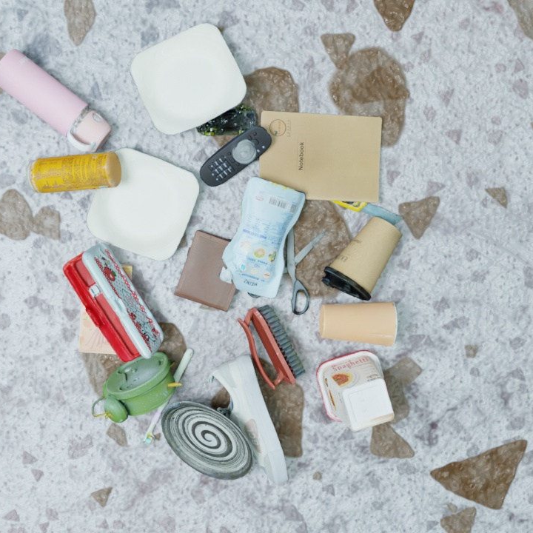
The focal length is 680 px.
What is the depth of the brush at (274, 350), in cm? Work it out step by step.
Edges: (253, 307), (288, 382)
Actual span parallel to the image plane ≈ 14.4 cm
Span in the image = √((288 − 253)² + (382 − 307)²) = 83 px
Depth = focal length × actual span / span in the image = 680 × 14.4 / 83 = 118.0 cm
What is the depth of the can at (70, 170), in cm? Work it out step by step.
Edges: (29, 176), (121, 169)
Actual span parallel to the image plane ≈ 15.0 cm
Span in the image = √((121 − 29)² + (176 − 169)²) = 92 px
Depth = focal length × actual span / span in the image = 680 × 15.0 / 92 = 110.9 cm
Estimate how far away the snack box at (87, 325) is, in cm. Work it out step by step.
Edges: (123, 265), (106, 354)
Actual span parallel to the image plane ≈ 15.8 cm
Span in the image = √((123 − 106)² + (354 − 265)²) = 91 px
Depth = focal length × actual span / span in the image = 680 × 15.8 / 91 = 118.1 cm
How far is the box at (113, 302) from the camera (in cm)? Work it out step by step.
Edges: (81, 253), (148, 358)
Actual span parallel to the image plane ≈ 20.3 cm
Span in the image = √((148 − 81)² + (358 − 253)²) = 125 px
Depth = focal length × actual span / span in the image = 680 × 20.3 / 125 = 110.4 cm
